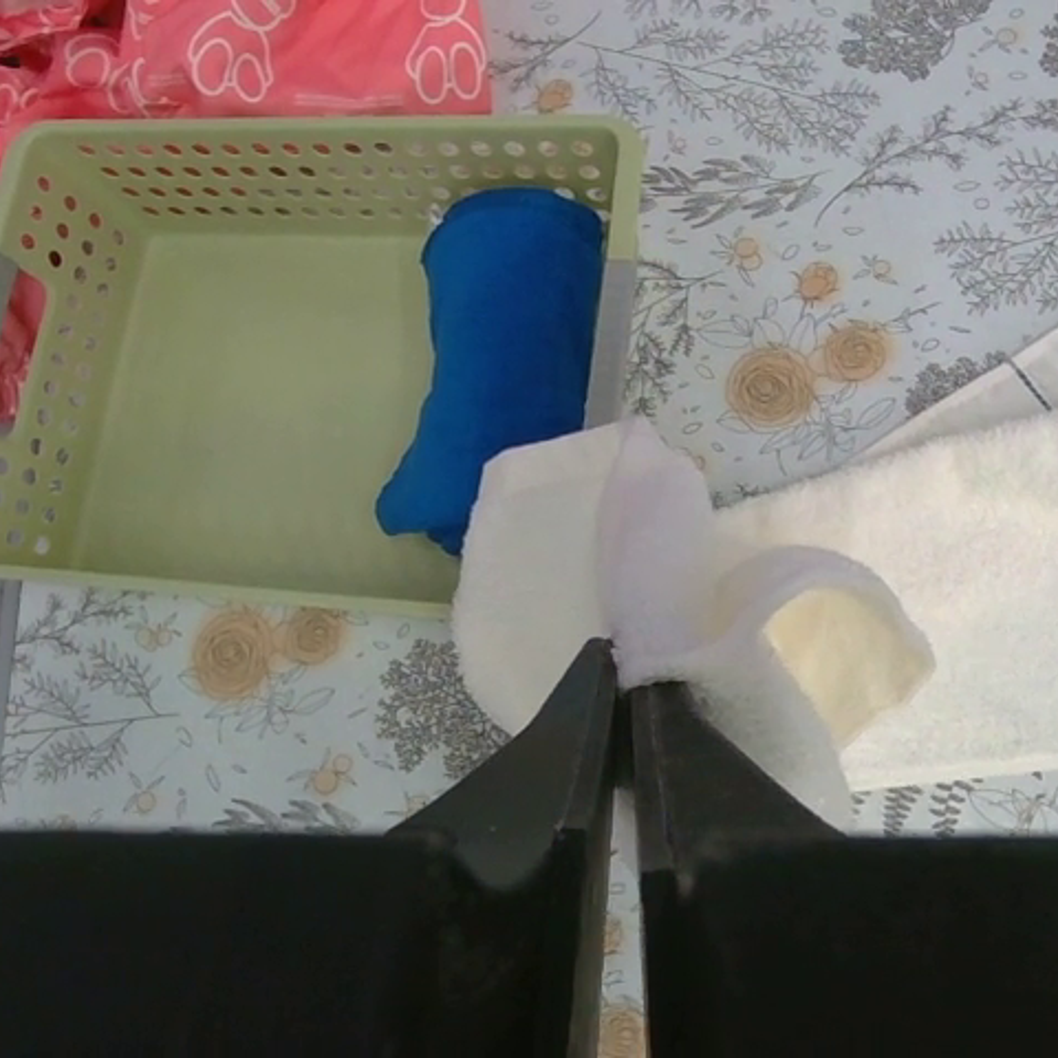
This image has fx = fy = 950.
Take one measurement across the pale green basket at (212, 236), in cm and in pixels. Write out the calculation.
True span ≈ 21.3 cm
Opposite edges: (251, 595), (293, 120)
Span in pixels = √((293 − 251)² + (595 − 120)²) = 477 px
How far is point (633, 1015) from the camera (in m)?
0.379
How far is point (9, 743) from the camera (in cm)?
45.1
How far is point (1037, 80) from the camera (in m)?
0.446
